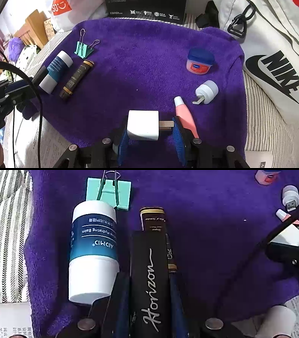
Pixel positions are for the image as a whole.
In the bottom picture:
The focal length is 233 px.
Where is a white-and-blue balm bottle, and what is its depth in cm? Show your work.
Location: (94, 250)
Edges: (70, 251), (117, 254)
Span in the image = sqrt((117 - 70)^2 + (254 - 251)^2) = 47 px
Physical span: about 3.3 cm
Distance = focal length * physical span / span in the image = 233 * 3.3 / 47 = 16.4 cm
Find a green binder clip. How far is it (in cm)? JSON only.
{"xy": [111, 193], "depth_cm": 21.4}
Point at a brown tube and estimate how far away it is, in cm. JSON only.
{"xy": [154, 219], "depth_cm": 20.6}
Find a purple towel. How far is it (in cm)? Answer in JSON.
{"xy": [190, 170], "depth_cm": 26.9}
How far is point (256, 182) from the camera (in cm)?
28.0
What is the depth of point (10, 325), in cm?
14.2
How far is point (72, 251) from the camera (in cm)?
15.6
